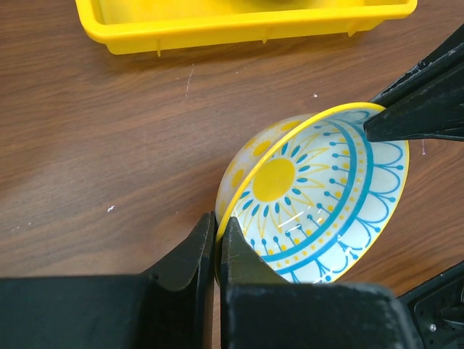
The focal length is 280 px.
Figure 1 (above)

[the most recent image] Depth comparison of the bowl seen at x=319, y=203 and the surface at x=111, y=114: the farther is the surface at x=111, y=114.
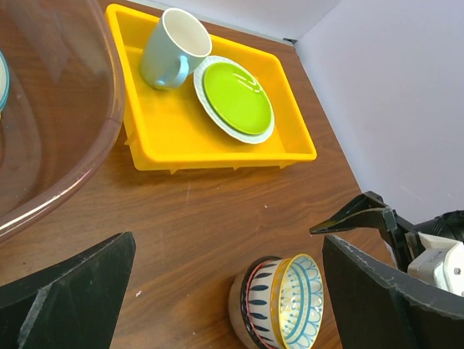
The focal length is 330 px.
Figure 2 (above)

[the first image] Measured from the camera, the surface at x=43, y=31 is 284 mm away.
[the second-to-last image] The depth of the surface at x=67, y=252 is 275 mm.
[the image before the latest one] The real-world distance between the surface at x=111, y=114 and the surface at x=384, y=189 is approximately 264 mm.
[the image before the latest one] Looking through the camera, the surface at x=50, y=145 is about 278 mm away.
